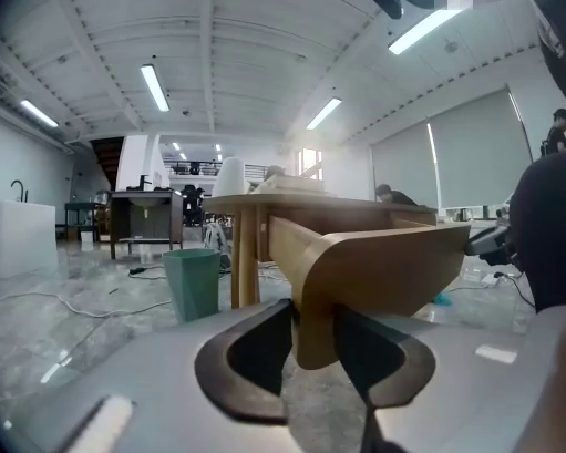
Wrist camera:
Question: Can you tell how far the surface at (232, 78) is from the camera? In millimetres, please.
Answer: It's 2332 millimetres away.

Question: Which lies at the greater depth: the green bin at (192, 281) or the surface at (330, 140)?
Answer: The surface at (330, 140), by depth.

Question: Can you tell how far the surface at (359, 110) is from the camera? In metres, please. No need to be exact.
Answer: Its depth is about 3.03 metres.

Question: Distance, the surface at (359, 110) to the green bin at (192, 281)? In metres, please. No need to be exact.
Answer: I'd say 4.23 metres.

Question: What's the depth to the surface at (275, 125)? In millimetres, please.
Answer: The surface at (275, 125) sits about 3986 millimetres away.

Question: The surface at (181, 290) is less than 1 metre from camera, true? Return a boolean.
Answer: True

